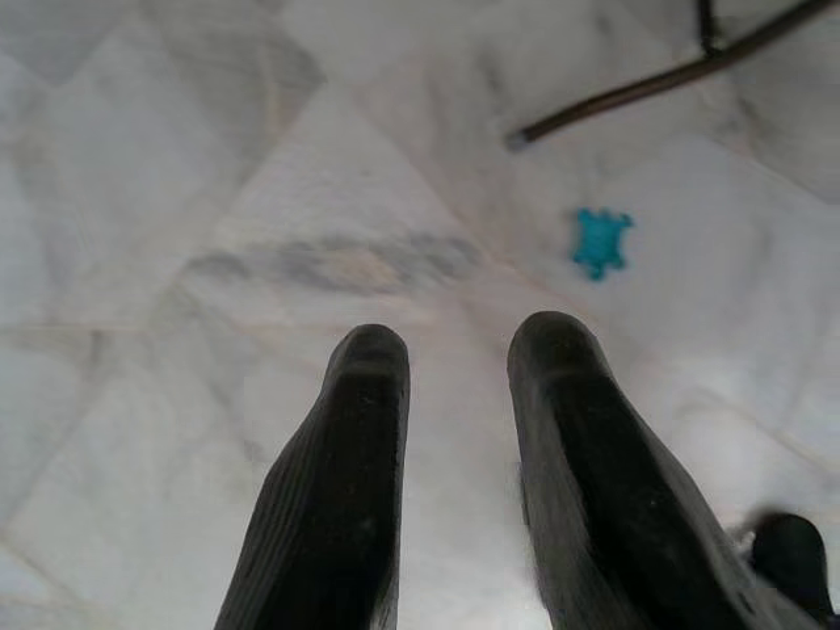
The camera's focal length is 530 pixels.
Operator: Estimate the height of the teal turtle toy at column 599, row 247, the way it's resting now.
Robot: ~2.0 cm
